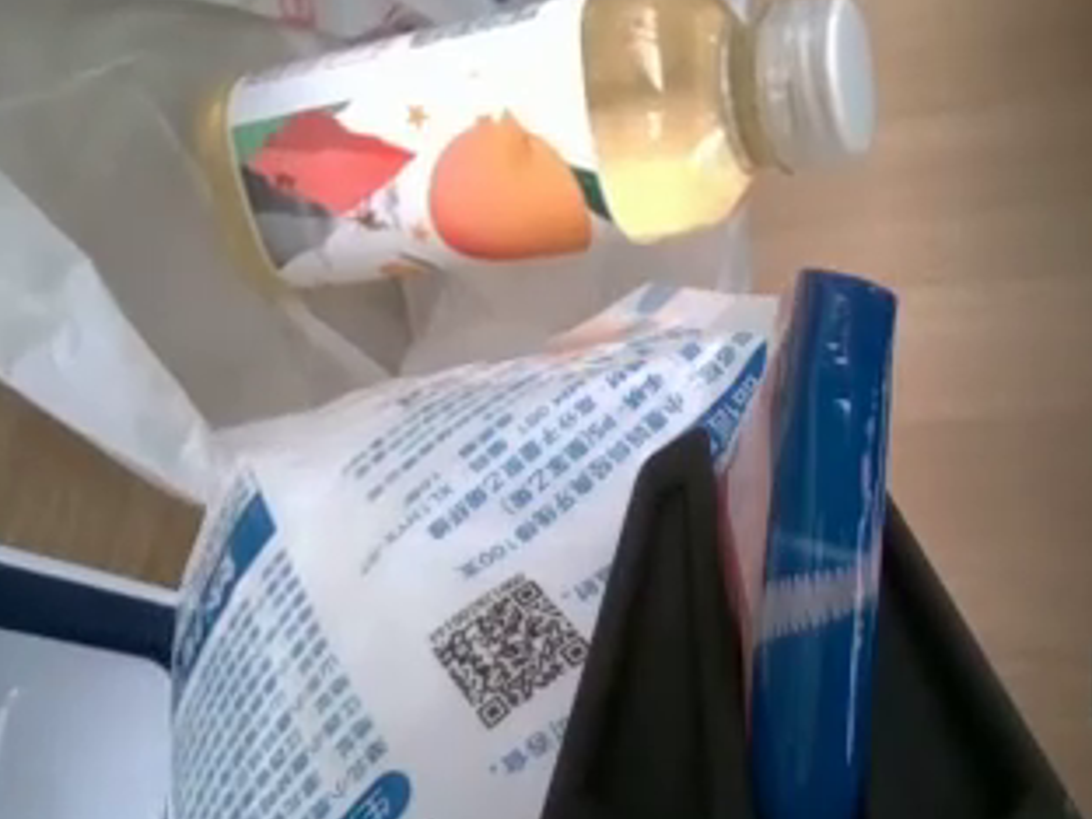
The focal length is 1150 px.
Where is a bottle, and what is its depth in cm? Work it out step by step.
Position in the image: (558, 124)
Edges: (518, 11), (563, 252)
Apparent span = √((563 − 518)² + (252 − 11)²) = 245 px
Actual span ≈ 5.7 cm
Depth = focal length × actual span ÷ apparent span = 1150 × 5.7 ÷ 245 = 26.8 cm
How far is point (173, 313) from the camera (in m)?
0.308
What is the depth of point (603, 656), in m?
0.091
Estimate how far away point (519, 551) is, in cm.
12.1
